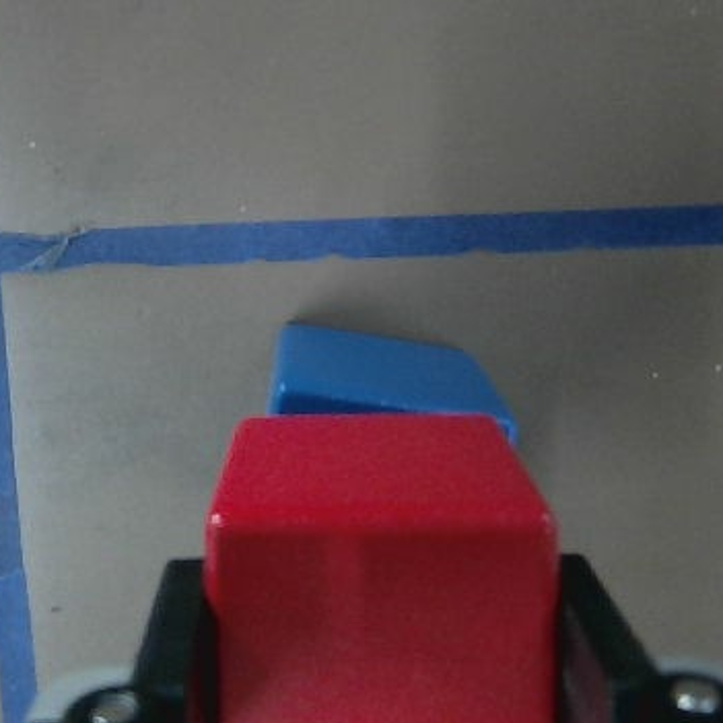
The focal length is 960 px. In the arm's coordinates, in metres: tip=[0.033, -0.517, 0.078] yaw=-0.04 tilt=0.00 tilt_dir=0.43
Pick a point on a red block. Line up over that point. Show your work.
Red block: at (384, 557)
Where the gripper would land: (373, 608)
Offset right in the picture ≈ 0.000 m
Offset up in the picture ≈ 0.018 m
Picture right, in the arm's axes = (cos(yaw), sin(yaw)) = (cos(-0.04), sin(-0.04)) = (0.999, -0.040)
Picture up, in the arm's axes = (-sin(yaw), cos(yaw)) = (0.040, 0.999)
Move = offset right × picture right + offset up × picture up = 0.000 × (0.999, -0.040) + 0.018 × (0.040, 0.999) = (0.001, 0.018) m
New position = tip + move = (0.033, -0.517) + (0.001, 0.018) = (0.034, -0.499) m
Distance to move = √(0.001² + 0.018²) = 0.018 m
Lined up before moving (within 0.02 m)? 0.018 < 0.02, so yes
